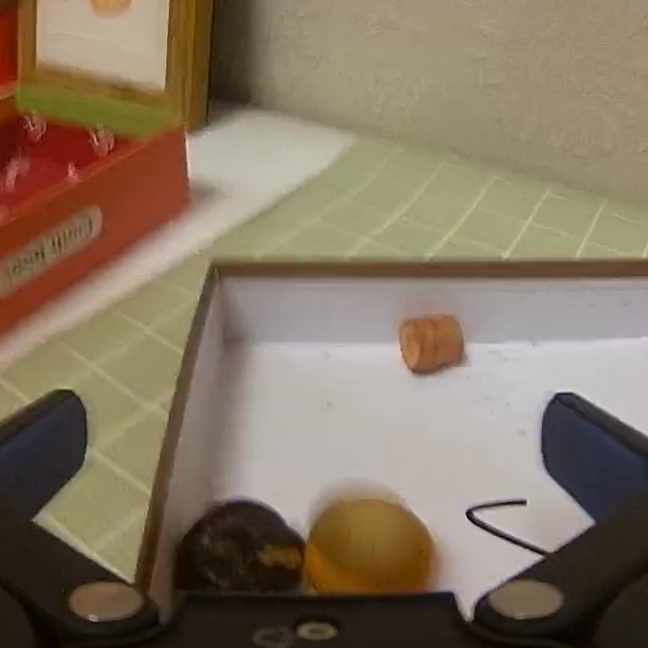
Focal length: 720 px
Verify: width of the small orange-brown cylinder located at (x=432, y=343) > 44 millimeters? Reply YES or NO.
NO.
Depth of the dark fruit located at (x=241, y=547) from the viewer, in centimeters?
20.2 centimeters.
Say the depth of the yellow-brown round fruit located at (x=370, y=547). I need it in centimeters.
19.3 centimeters.
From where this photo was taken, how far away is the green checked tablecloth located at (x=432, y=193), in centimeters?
46.2 centimeters.
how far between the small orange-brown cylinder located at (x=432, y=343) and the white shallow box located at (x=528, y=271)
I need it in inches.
2.2 inches.
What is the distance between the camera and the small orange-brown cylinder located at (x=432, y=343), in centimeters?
30.5 centimeters.
